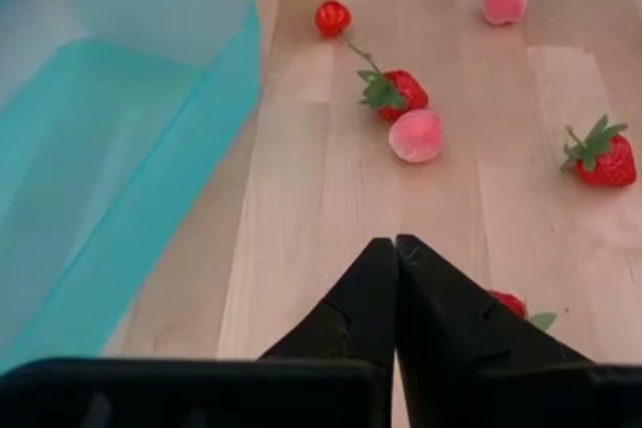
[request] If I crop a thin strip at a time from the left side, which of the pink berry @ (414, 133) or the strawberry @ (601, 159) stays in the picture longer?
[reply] the strawberry
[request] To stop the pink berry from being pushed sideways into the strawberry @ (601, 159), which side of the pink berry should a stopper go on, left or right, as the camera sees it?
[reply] right
